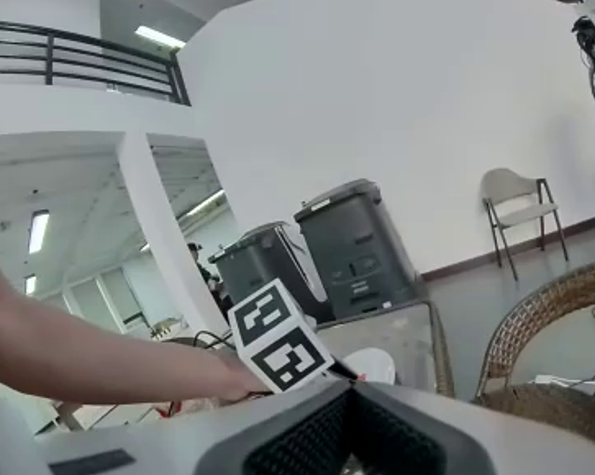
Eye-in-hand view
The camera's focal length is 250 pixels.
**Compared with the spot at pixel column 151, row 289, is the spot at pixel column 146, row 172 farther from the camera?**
no

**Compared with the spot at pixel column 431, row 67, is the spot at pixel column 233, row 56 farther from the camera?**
yes

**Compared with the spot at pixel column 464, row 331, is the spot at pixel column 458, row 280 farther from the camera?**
yes

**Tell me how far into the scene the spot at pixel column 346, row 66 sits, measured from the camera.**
6.1 ft

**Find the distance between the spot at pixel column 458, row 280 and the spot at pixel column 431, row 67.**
5.8 ft

